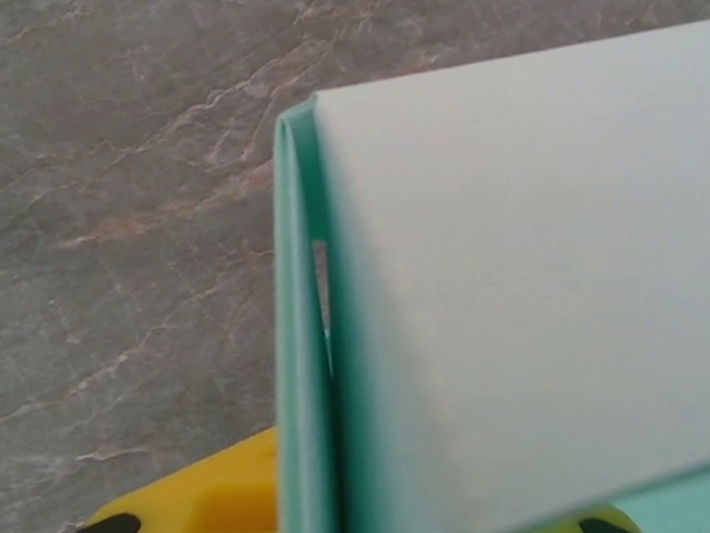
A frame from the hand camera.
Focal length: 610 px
The spot at column 256, row 391 closer than 10cm to the lens? No.
Give me the depth of the spot at column 3, row 135. Measure in cm. 23.8
distance camera the spot at column 515, row 110
Measure in cm. 9.2
Tell me the distance between the camera and the spot at column 549, row 2. Measure in cm. 29.9
